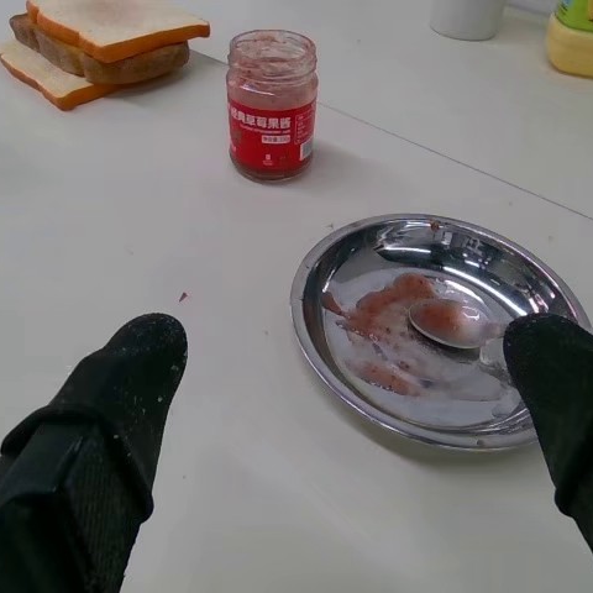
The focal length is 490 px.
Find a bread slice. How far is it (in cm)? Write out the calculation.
Position in the image: (110, 30)
Edges: (45, 31), (209, 31)
Apparent size = 209 − 45 = 164 px
Physical size ≈ 13.5 cm
Depth = focal length × physical size / apparent size = 490 × 13.5 / 164 = 40.3 cm
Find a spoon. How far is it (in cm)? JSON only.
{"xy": [447, 321], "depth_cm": 25.5}
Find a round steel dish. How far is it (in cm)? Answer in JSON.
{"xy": [472, 264], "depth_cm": 27.4}
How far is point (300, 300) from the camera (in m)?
0.238
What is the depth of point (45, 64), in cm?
40.9
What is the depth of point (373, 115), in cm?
40.6
